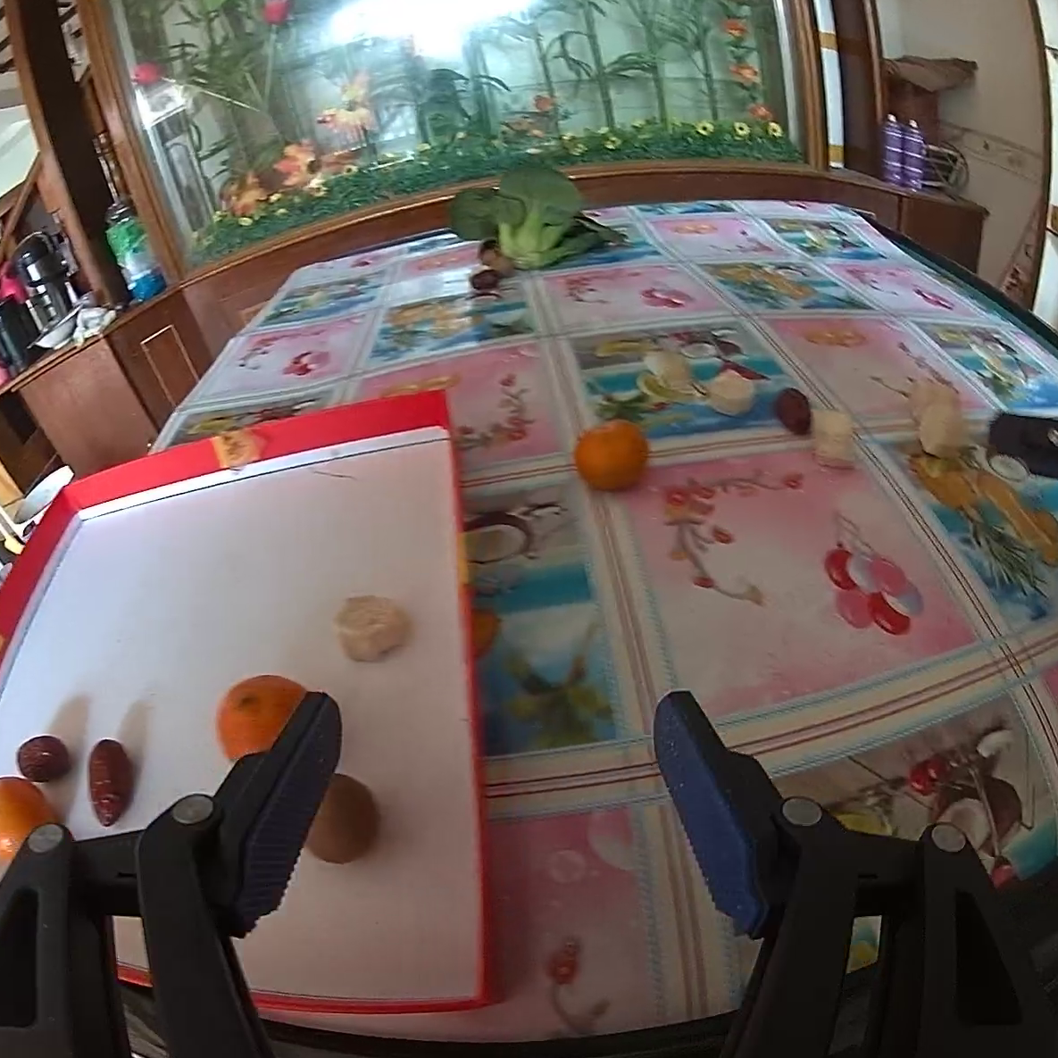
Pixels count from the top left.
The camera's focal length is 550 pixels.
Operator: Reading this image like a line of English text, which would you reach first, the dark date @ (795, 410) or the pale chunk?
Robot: the pale chunk
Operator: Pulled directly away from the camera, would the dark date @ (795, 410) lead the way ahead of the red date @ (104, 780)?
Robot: yes
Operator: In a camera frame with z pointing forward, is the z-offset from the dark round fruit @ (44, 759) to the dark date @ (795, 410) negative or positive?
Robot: positive
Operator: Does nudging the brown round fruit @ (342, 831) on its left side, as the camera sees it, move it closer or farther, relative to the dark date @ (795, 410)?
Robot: closer
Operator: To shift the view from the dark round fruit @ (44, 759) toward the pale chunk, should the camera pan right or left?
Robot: right
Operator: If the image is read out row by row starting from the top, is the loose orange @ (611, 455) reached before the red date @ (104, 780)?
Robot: yes
